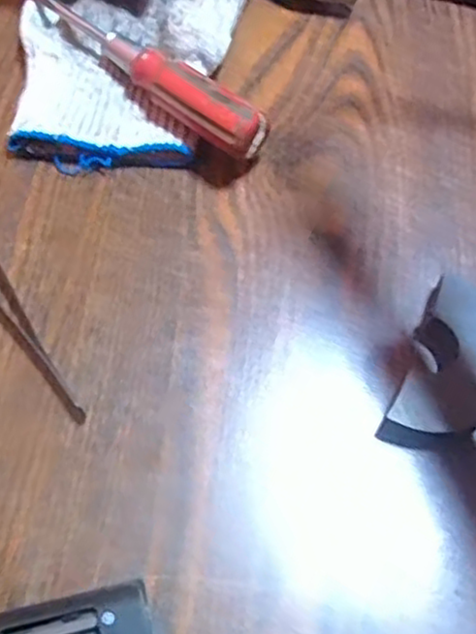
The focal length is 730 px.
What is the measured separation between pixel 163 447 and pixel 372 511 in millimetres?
73

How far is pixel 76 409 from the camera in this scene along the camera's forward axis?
0.861 feet

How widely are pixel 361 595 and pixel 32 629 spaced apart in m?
0.103

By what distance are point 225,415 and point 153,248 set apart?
74 mm

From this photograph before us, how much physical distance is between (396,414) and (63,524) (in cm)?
11.8

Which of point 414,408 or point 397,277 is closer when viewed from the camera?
point 414,408

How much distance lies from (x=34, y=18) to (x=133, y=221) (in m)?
0.114

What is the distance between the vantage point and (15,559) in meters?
0.241

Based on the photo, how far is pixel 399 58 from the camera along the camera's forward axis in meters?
0.339

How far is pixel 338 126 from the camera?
31.9cm

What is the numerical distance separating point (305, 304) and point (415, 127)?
10.1 centimetres

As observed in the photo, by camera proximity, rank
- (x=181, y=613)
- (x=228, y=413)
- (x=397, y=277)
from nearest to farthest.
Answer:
(x=181, y=613) < (x=228, y=413) < (x=397, y=277)

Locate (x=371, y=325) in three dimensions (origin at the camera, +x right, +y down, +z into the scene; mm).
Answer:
(50, 3, 284)

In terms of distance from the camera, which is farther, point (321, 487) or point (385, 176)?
point (385, 176)

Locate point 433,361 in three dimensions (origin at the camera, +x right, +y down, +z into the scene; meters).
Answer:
(0.072, 0.016, 0.279)

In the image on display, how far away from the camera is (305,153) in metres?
0.314

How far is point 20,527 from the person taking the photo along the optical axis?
0.807ft

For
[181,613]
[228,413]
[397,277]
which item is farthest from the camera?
[397,277]

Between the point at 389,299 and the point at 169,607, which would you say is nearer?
the point at 169,607

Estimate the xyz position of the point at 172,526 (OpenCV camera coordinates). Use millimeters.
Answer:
(-22, 69, 249)

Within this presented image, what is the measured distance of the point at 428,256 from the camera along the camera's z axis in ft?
0.975

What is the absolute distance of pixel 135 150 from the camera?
0.978 feet

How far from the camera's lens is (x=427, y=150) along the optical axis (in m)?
0.317
